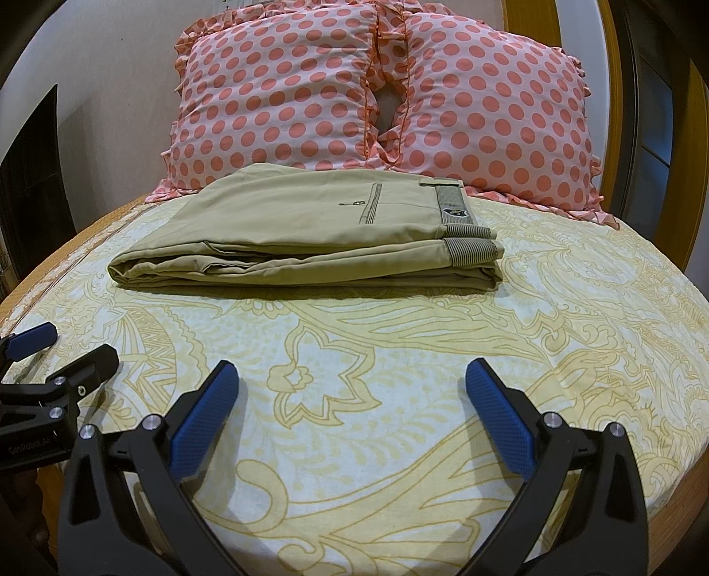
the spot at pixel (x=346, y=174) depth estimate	12.0 inches
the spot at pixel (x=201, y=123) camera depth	14.6 inches
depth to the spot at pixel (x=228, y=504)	2.5 inches
